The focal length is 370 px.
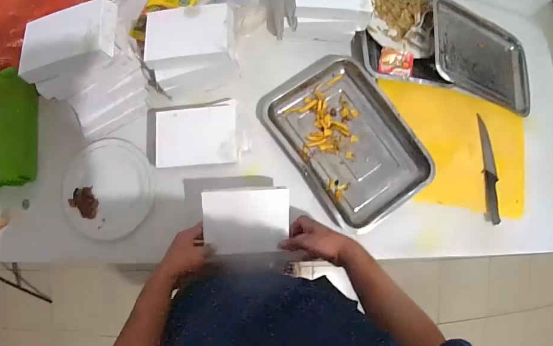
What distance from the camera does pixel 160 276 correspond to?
1.796ft

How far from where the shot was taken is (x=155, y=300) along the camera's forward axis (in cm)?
49.9

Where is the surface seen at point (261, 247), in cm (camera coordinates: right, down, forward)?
(-2.7, 13.9, 67.7)

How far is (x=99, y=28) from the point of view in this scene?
52.2 centimetres

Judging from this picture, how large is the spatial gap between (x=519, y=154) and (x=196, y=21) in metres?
0.862

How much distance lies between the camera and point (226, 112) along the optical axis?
2.382 ft

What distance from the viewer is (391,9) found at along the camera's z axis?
0.868 metres

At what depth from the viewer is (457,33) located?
2.834ft

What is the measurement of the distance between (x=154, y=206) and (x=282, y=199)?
0.286 m

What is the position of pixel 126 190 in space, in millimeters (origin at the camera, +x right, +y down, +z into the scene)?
(-327, 30, 755)

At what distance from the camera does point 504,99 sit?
88.5cm

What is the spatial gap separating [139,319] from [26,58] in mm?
484

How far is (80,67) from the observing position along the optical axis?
584 millimetres

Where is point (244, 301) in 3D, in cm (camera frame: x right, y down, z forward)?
(-5.0, 19.9, 54.4)

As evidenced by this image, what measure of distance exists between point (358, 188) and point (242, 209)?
10.81 inches

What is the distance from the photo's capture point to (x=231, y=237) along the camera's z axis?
674 millimetres
